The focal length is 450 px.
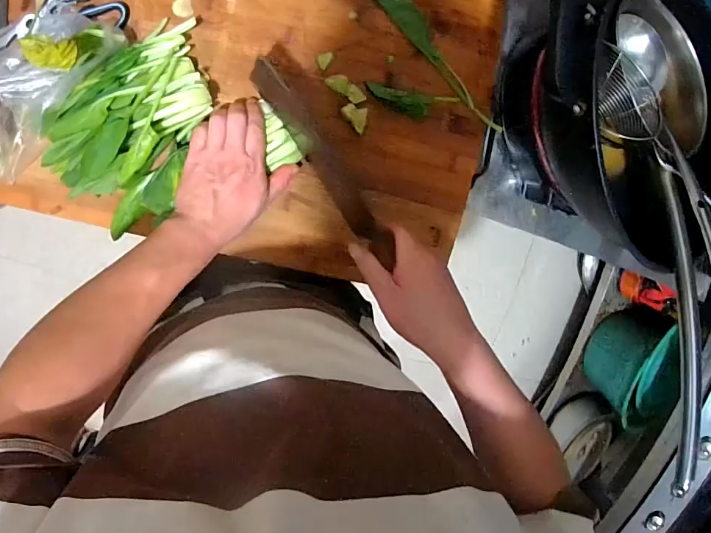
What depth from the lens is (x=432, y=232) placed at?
20.59 inches

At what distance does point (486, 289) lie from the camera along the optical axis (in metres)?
1.53

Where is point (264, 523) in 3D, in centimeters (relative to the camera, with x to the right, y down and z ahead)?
(-3.9, 13.6, 20.8)

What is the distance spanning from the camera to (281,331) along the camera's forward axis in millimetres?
344

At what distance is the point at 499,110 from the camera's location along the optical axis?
1.686 ft

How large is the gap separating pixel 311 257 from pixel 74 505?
36.3cm

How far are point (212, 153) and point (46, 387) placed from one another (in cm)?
25.6

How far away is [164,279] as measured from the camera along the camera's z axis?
350 mm

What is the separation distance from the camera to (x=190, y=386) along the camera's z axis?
30.4 cm

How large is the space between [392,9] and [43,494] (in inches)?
21.02

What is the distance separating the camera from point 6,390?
0.24 metres

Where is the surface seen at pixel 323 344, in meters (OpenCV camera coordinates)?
(-0.023, 0.058, 0.336)

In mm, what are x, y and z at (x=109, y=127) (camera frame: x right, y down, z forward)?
(-221, -129, 356)

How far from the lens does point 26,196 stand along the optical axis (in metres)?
0.41

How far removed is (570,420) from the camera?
4.448ft
